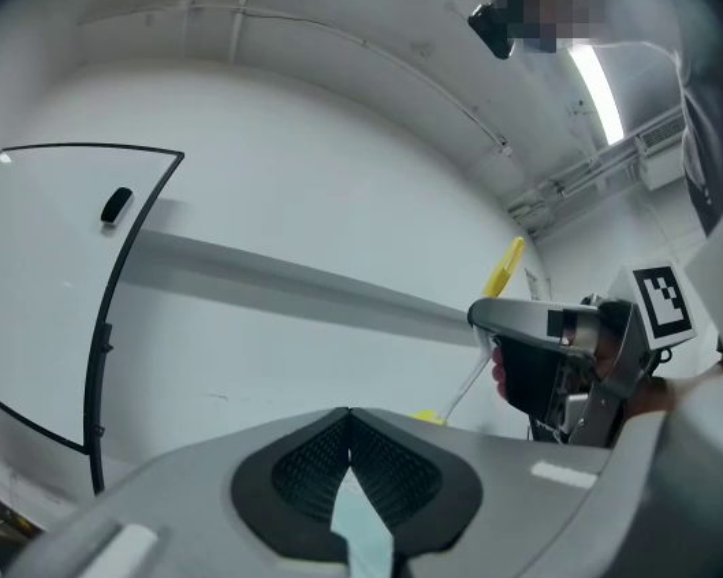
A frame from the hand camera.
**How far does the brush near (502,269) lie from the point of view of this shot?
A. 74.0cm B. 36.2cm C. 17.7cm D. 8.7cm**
C

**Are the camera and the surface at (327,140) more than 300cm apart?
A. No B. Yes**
A

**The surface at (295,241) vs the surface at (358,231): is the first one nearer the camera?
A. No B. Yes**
B

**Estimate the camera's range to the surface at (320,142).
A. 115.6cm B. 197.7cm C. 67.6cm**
A

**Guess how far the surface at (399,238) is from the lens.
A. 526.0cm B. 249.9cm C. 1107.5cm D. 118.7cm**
D

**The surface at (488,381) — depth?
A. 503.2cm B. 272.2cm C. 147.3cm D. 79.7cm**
C

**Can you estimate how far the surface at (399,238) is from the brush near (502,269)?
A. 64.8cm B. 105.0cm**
B

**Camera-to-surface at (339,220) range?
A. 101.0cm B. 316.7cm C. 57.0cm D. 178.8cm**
A

